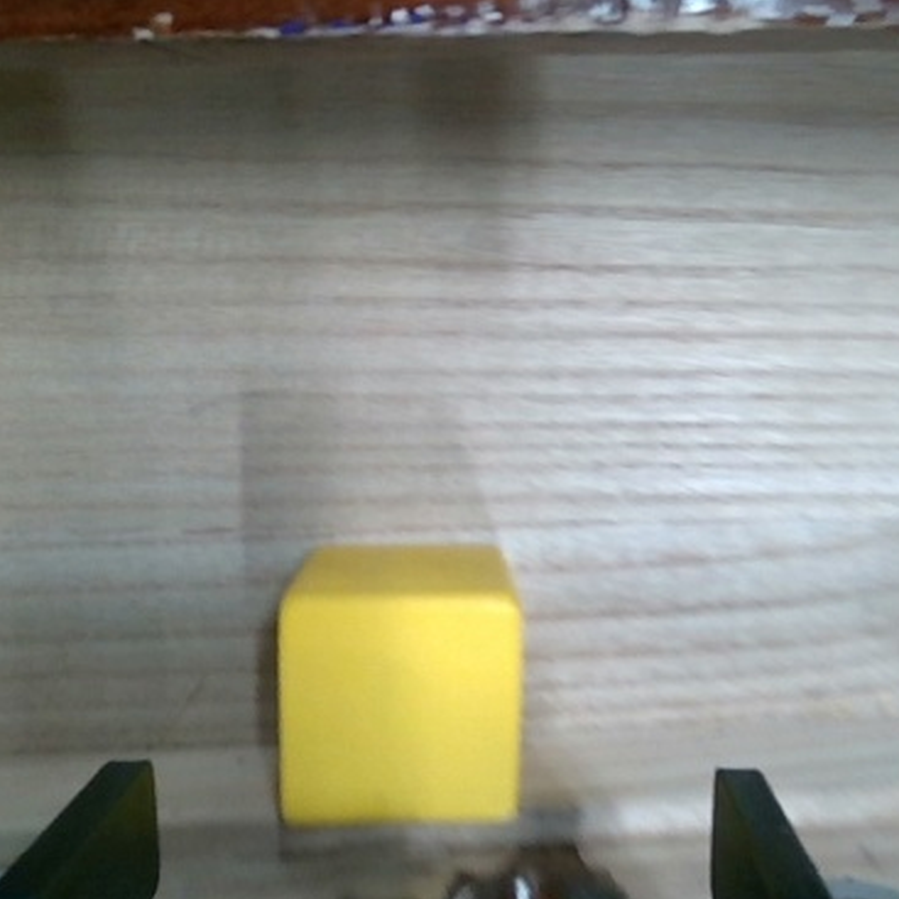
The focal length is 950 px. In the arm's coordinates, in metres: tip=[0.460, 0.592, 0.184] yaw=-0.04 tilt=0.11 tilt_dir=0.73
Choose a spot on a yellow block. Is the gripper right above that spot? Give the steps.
Yellow block: at (398, 662)
Where the gripper would land: (440, 729)
Offset right in the picture: about -0.009 m
Offset up in the picture: about 0.015 m
Picture right, in the arm's axes = (cos(yaw), sin(yaw)) = (cos(-0.04), sin(-0.04)) = (0.999, -0.040)
Picture up, in the arm's axes = (-sin(yaw), cos(yaw)) = (0.040, 0.999)
Move = offset right * picture right + offset up * picture up = -0.009 * (0.999, -0.040) + 0.015 * (0.040, 0.999) = (-0.008, 0.015) m
New position = tip + move = (0.460, 0.592) + (-0.008, 0.015) = (0.452, 0.607) m
Length of the move = sqrt((-0.008)^2 + 0.015^2) = 0.017 m
Lined up (within 0.02 m)? 0.017 < 0.02, so yes
